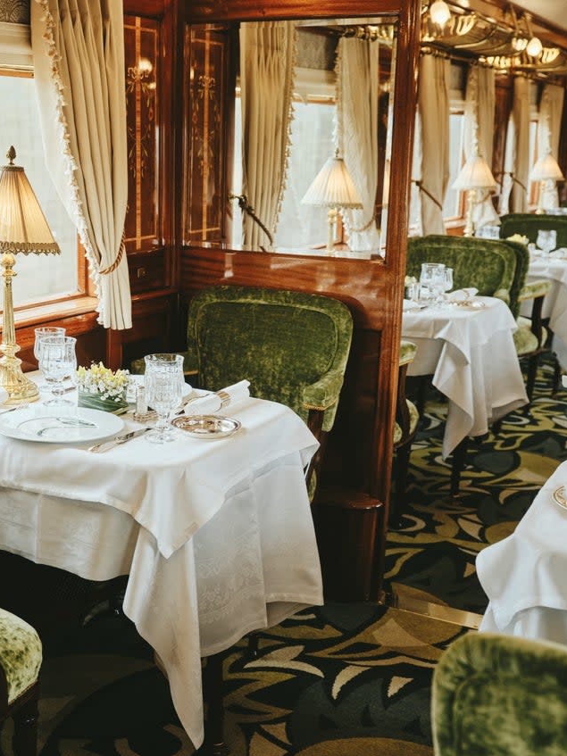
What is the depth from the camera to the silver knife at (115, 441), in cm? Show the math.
Edges: (89, 452), (150, 428)
Physical size parallel to the image plane ≈ 15.5 cm
Size in pixels = √((150 - 89)² + (452 - 428)²) = 66 px
Focal length ≈ 1010 px
Distance = focal length × physical size / size in pixels = 1010 × 15.5 / 66 = 237.2 cm
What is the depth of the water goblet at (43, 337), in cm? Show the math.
Edges: (63, 327), (34, 357)
Physical size parallel to the image plane ≈ 10.8 cm
Size in pixels = √((63 - 34)² + (357 - 327)²) = 42 px
Distance = focal length × physical size / size in pixels = 1010 × 10.8 / 42 = 259.7 cm
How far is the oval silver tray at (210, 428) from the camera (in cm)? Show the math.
Edges: (171, 425), (241, 426)
Physical size parallel to the image plane ≈ 17.3 cm
Size in pixels = √((241 - 171)² + (426 - 425)²) = 70 px
Distance = focal length × physical size / size in pixels = 1010 × 17.3 / 70 = 249.6 cm
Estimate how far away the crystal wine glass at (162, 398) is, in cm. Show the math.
Edges: (160, 353), (163, 444)
Physical size parallel to the image plane ≈ 21.7 cm
Size in pixels = √((163 - 160)² + (444 - 353)²) = 91 px
Distance = focal length × physical size / size in pixels = 1010 × 21.7 / 91 = 240.8 cm
